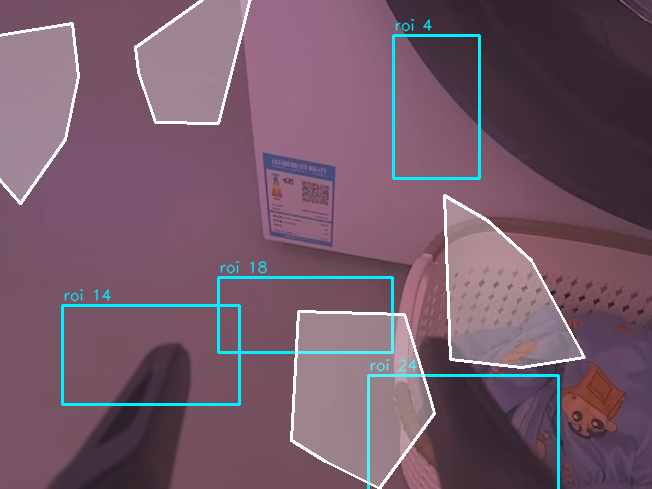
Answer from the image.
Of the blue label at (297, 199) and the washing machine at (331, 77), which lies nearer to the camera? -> the washing machine
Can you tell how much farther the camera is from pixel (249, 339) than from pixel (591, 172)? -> 5.8 inches
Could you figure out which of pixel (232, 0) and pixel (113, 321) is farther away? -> pixel (232, 0)
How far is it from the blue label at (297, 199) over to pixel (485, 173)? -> 6.6 inches
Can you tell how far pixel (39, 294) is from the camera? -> 22.2 inches
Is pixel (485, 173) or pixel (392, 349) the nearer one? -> pixel (485, 173)
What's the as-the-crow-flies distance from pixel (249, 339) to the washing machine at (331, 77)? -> 9.8 inches
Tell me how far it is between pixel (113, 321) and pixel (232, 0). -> 22.3 inches
